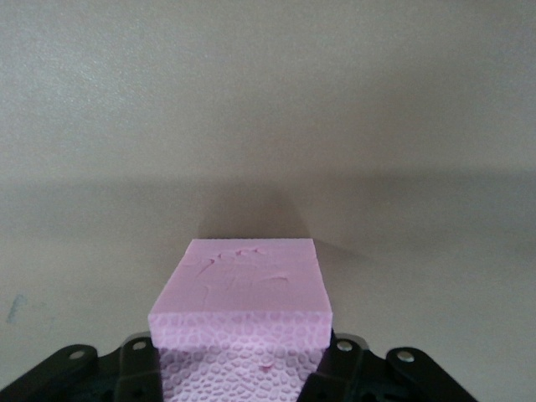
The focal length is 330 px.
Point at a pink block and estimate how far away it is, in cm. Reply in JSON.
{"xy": [240, 316], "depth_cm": 10.6}
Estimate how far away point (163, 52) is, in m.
0.145
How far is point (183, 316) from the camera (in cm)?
10.6
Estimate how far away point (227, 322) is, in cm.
10.6
